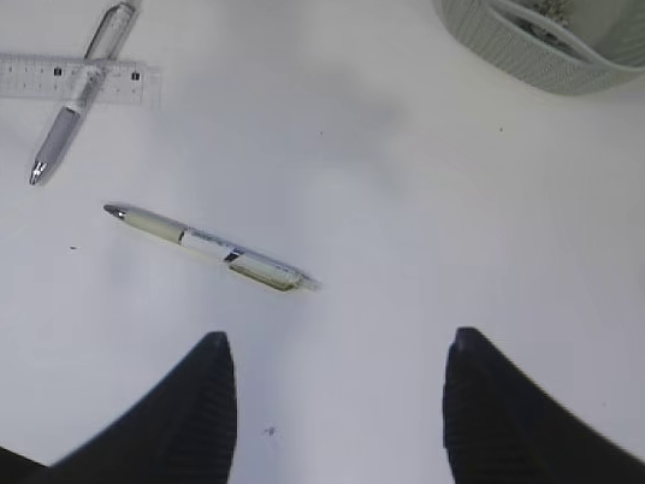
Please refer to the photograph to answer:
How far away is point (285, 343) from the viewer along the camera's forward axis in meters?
0.396

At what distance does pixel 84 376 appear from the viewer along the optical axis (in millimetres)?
391

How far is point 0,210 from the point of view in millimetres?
399

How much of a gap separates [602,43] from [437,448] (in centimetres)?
30.7

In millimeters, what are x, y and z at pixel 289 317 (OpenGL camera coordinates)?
(-22, -50, -397)

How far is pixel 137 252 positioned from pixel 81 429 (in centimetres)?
11.6

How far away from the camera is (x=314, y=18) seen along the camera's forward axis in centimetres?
42.0

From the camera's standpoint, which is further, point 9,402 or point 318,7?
point 318,7

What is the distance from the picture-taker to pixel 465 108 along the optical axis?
416 mm

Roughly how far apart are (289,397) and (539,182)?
228 millimetres

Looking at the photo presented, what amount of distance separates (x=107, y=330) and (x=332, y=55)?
24.1 centimetres

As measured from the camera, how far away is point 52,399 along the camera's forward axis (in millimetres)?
389

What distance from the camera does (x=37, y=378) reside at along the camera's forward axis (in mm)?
390

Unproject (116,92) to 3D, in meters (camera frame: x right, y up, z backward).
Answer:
(-0.141, 0.103, -0.408)

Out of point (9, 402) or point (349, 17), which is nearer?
point (9, 402)

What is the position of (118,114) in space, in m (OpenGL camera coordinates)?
(-0.139, 0.087, -0.409)

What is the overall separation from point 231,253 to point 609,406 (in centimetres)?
27.3

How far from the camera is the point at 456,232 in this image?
1.335ft

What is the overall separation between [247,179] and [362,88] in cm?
10.5

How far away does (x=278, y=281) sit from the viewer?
0.393 m
